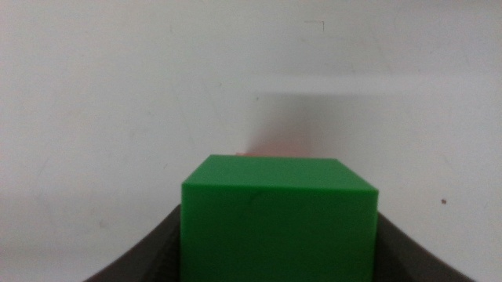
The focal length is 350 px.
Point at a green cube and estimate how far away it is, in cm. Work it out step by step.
Location: (279, 215)
Opposite edges: (181, 218), (376, 218)
Size in pixels = 376 − 181 = 195 px
True size ≈ 5.7 cm
Distance = focal length × true size / size in pixels = 350 × 5.7 / 195 = 10.2 cm
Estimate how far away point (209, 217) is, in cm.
10.3
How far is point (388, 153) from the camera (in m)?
0.25
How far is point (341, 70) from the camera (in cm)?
25.4
